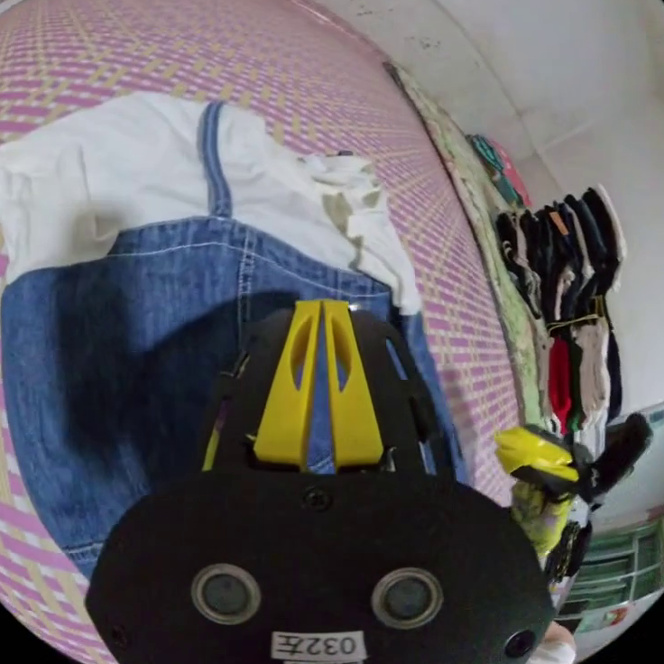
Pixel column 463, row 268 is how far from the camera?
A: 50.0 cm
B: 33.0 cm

A

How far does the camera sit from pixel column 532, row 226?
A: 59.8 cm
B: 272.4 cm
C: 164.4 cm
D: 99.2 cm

A

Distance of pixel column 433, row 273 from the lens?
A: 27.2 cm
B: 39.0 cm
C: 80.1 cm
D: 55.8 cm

B

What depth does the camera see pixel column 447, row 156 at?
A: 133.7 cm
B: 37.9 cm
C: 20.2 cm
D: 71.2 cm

D

